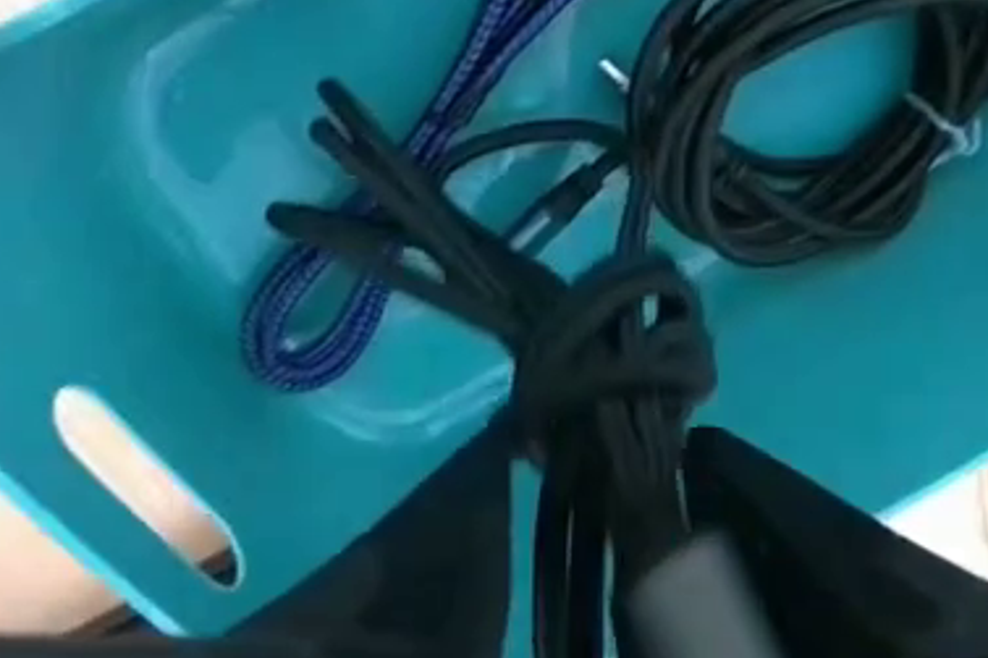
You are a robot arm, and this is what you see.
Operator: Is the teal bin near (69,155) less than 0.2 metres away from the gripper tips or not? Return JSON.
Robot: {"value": true}
